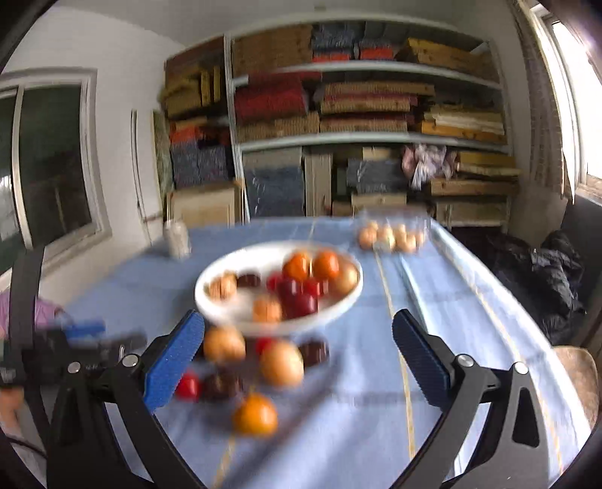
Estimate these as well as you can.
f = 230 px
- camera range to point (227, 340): 23 centimetres
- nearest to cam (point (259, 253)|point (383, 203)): point (259, 253)
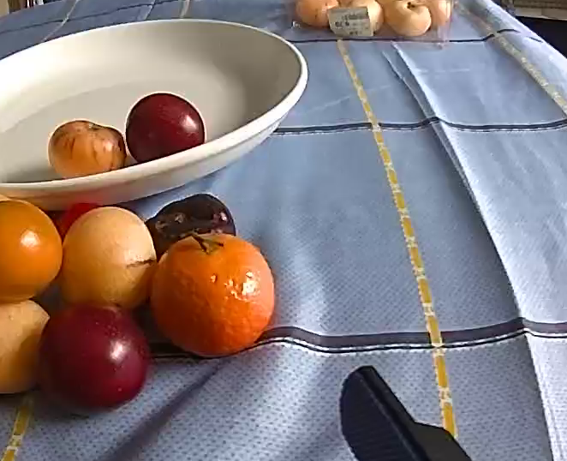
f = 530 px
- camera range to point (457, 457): 8 centimetres
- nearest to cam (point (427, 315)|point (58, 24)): point (427, 315)
